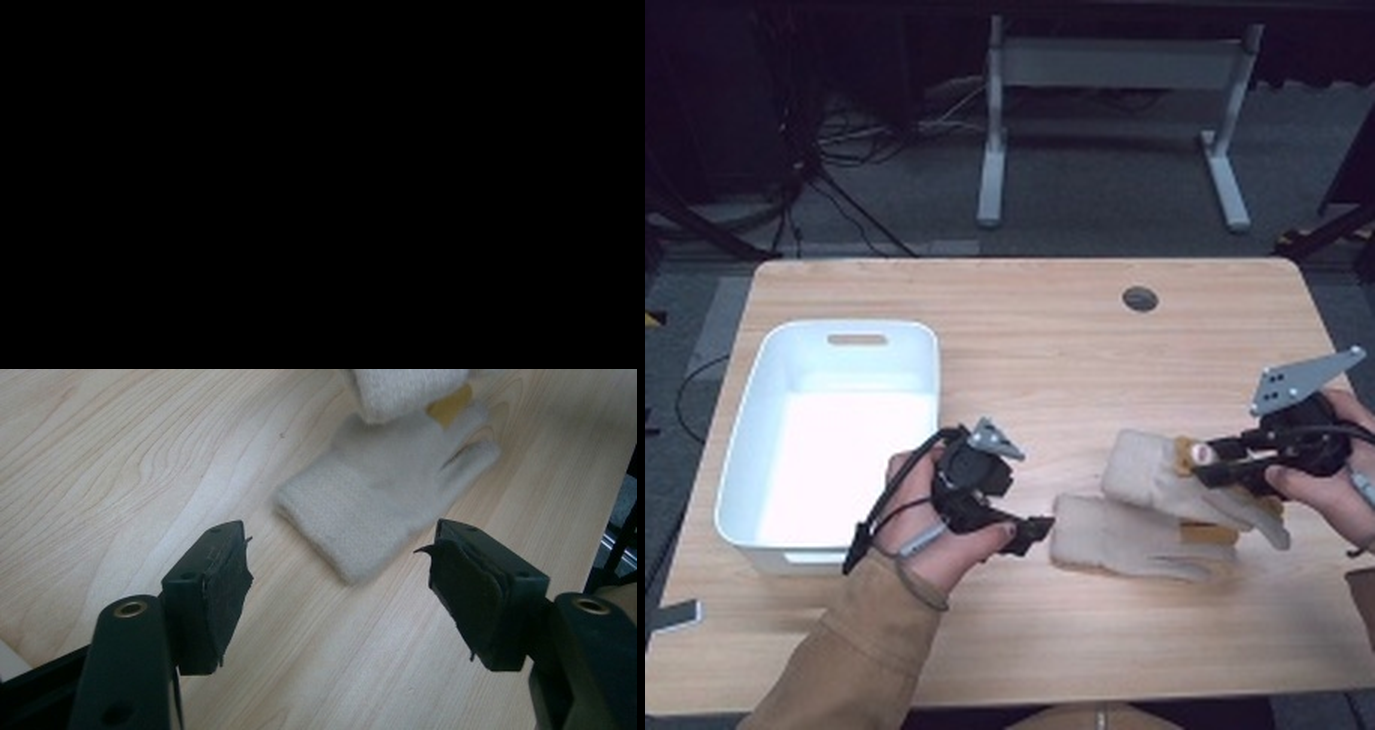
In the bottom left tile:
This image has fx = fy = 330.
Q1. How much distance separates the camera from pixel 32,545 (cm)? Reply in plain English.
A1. The distance between the lens and pixel 32,545 is 16.9 cm.

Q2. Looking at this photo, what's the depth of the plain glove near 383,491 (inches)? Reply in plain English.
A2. Measured from the camera, the plain glove near 383,491 is 8.6 in away.

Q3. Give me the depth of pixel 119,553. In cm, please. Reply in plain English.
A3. The distance from the camera to pixel 119,553 is 17.6 cm.

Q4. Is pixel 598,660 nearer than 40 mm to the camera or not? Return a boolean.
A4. False

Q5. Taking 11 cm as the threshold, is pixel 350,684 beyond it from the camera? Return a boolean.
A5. True

